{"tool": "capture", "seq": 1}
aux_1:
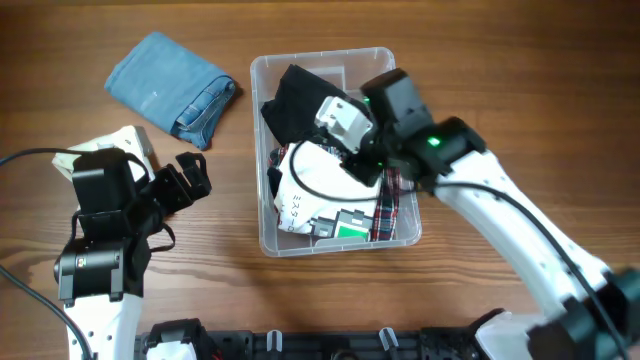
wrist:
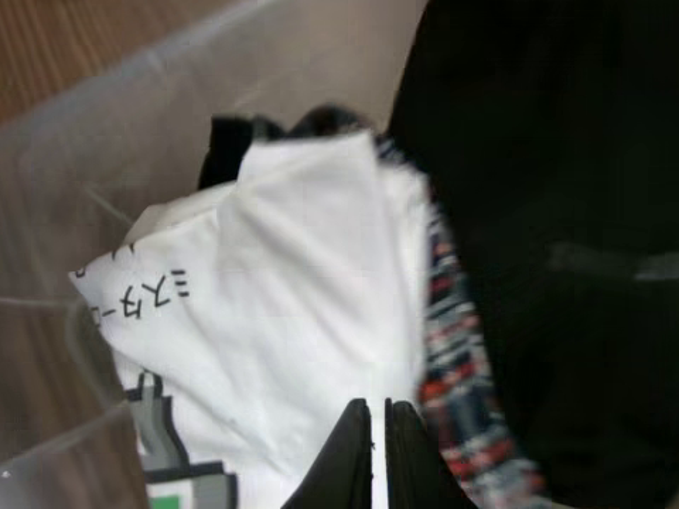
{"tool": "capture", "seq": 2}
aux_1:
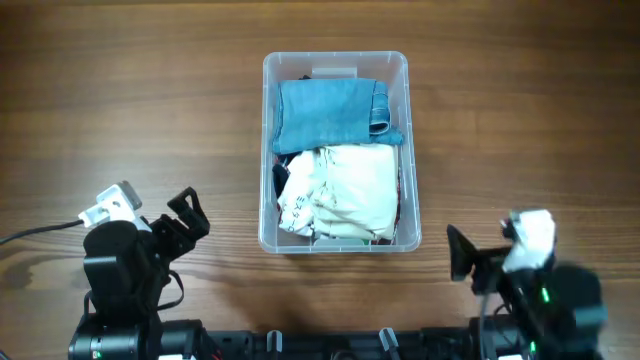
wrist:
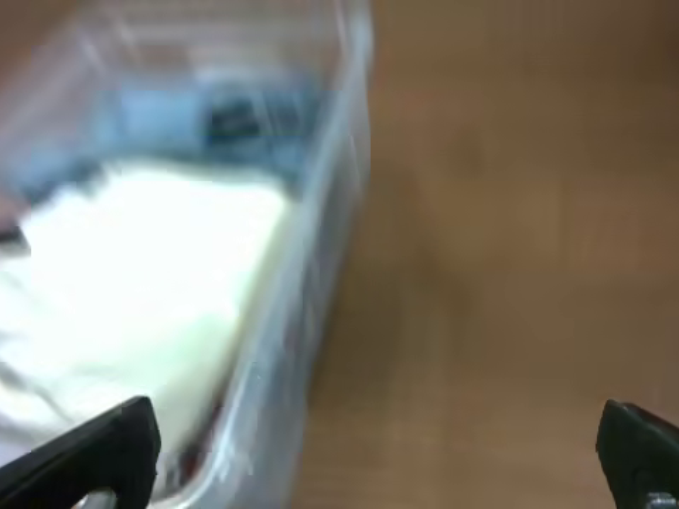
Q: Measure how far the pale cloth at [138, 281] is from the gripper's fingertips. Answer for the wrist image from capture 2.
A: 25.0 centimetres
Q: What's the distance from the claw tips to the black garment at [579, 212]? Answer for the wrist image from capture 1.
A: 16.6 centimetres
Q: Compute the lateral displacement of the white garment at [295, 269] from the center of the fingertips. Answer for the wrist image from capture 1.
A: Left 3.5 centimetres
